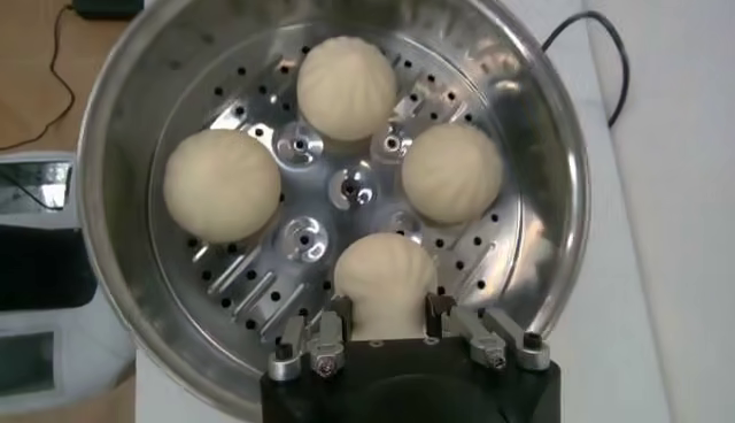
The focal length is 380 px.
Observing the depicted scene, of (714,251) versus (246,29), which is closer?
(246,29)

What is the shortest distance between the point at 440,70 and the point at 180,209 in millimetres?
212

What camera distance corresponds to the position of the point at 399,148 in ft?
0.934

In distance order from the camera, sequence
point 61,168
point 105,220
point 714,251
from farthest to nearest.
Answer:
point 61,168 → point 714,251 → point 105,220

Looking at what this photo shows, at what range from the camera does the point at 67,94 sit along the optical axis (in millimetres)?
1198

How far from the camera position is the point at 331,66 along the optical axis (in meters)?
0.244

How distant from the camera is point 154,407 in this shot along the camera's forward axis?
36.4cm

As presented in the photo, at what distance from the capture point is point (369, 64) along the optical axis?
0.247 metres

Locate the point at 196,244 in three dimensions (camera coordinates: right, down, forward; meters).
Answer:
(-0.119, 0.018, 0.259)

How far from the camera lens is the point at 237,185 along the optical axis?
231mm

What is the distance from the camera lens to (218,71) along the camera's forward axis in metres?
0.274

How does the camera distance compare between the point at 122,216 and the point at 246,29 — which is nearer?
the point at 122,216

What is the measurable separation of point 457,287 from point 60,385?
36.47 inches

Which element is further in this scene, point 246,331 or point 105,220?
point 246,331

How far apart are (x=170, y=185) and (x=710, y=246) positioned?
0.570m

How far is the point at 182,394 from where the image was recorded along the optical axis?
0.371m

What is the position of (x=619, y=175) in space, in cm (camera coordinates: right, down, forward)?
(32.4, -5.6, 48.9)

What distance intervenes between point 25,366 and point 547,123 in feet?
3.442

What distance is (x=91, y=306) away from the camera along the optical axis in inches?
32.02

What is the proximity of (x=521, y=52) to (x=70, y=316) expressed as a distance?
979mm

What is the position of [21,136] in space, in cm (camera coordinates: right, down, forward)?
(-107.4, -25.3, 115.1)

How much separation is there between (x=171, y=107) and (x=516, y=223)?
10.16 inches

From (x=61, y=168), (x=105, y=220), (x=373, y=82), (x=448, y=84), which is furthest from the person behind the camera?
(x=61, y=168)
